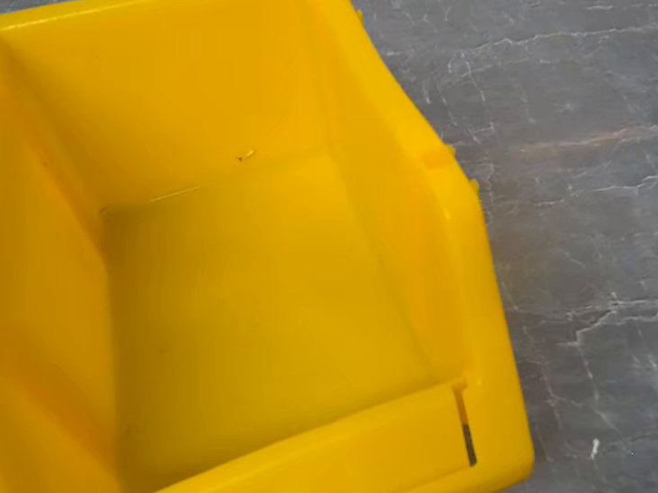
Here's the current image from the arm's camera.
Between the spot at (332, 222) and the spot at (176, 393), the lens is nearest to the spot at (176, 393).
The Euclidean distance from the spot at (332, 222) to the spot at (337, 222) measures 2 mm.
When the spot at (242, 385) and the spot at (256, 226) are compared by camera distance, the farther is the spot at (256, 226).
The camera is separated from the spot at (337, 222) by 247 mm.
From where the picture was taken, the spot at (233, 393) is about 205 mm away.
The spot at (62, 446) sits 164 mm from the camera.
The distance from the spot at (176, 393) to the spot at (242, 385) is 21 mm.
